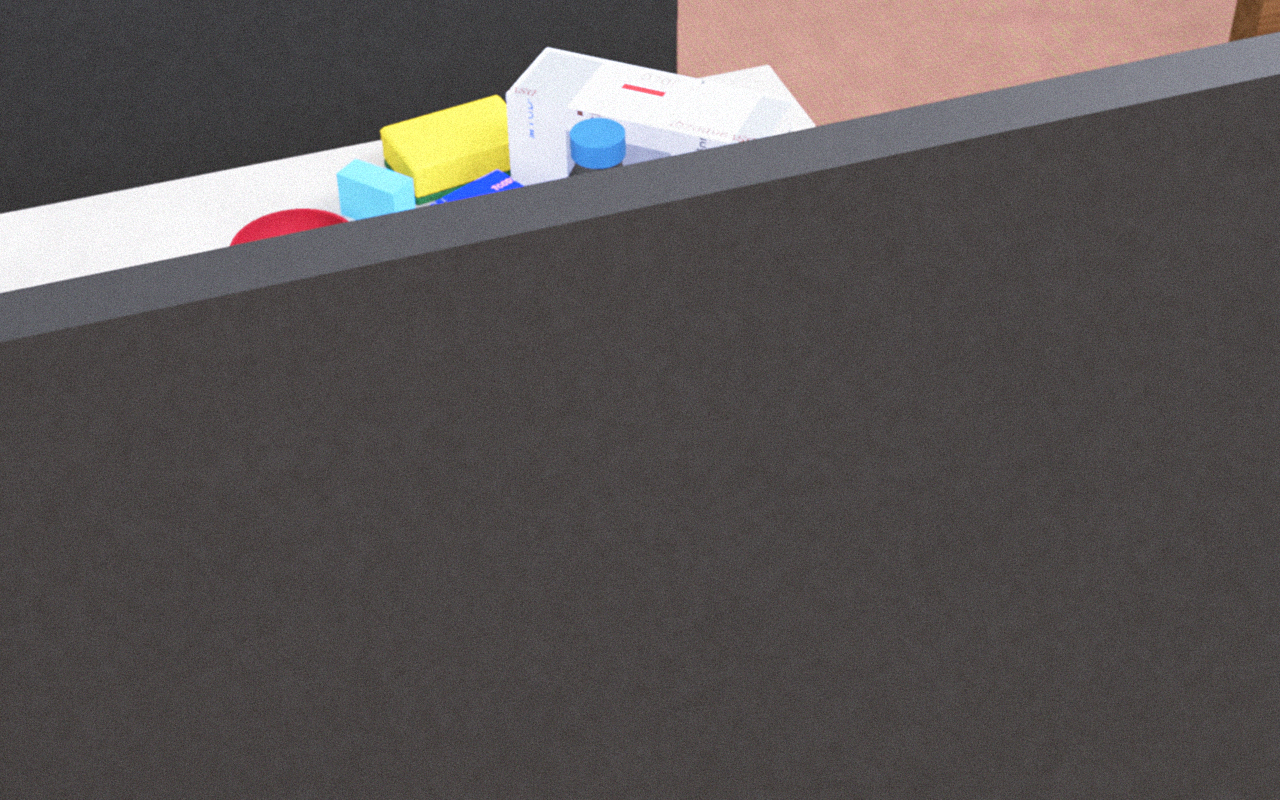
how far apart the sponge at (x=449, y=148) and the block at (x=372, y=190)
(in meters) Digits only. 0.07
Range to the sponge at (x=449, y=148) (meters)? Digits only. 1.37
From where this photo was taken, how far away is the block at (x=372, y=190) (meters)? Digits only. 1.33
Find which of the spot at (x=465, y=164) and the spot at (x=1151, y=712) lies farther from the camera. spot at (x=465, y=164)
